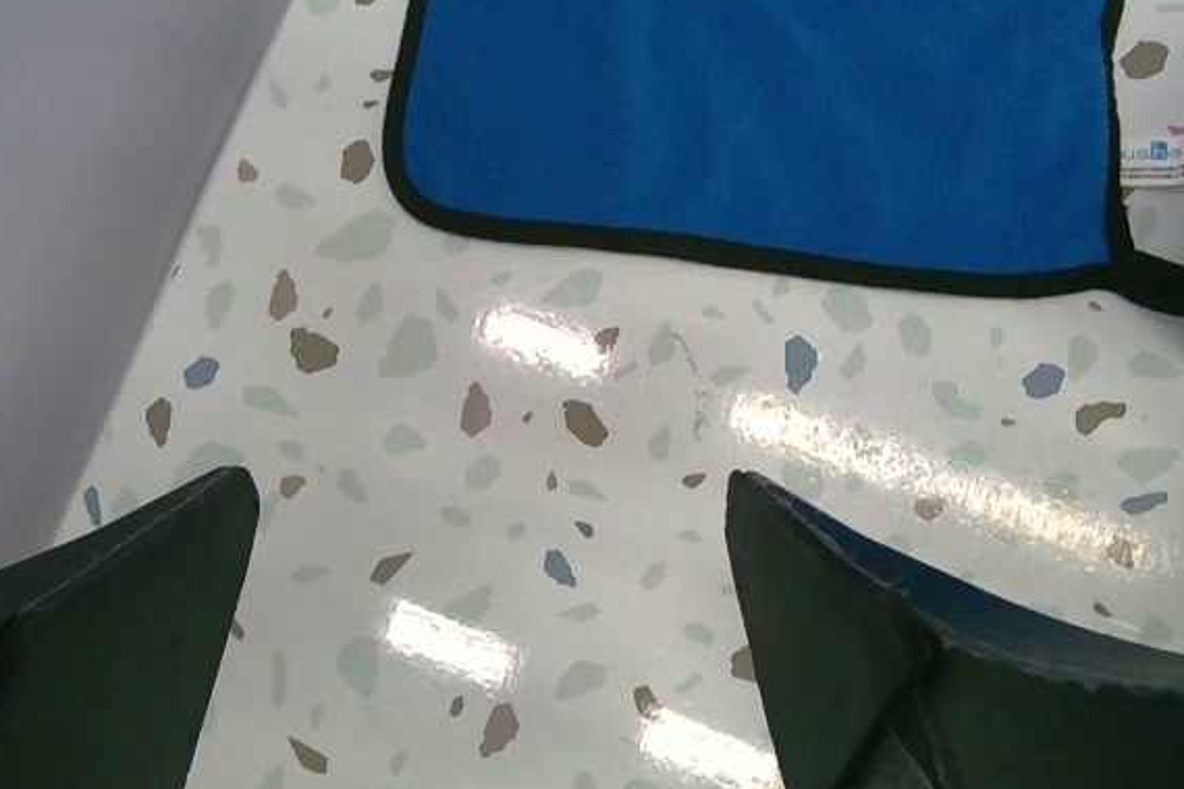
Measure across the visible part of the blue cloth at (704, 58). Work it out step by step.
Real span ≈ 28.0 cm
Edges: (404, 48), (1109, 72)
Span in pixels = √((1109 - 404)² + (72 - 48)²) = 705 px
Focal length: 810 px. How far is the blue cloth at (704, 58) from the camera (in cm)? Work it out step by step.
Distance = focal length · real span / span in pixels = 810 · 28.0 / 705 = 32.2 cm
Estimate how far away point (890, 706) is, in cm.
8.2
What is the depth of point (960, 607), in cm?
8.4
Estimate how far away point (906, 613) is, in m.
0.082
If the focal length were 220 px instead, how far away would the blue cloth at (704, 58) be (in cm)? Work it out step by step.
Distance = focal length · real span / span in pixels = 220 · 28.0 / 705 = 8.7 cm
